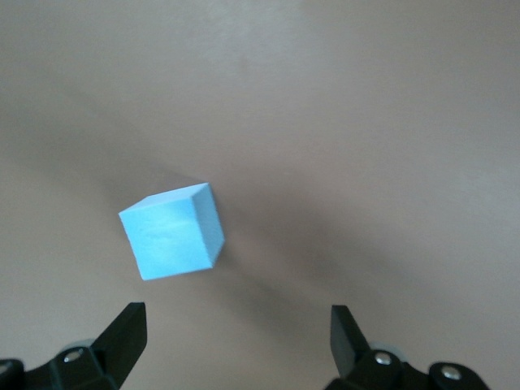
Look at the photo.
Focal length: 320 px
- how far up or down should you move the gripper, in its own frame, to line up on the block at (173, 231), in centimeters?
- Move 2.2 centimeters up.
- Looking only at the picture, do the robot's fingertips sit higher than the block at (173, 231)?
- No.
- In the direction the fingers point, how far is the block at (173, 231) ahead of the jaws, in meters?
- It's 0.084 meters.
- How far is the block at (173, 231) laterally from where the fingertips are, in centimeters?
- Best guess: 5.7 centimeters left.
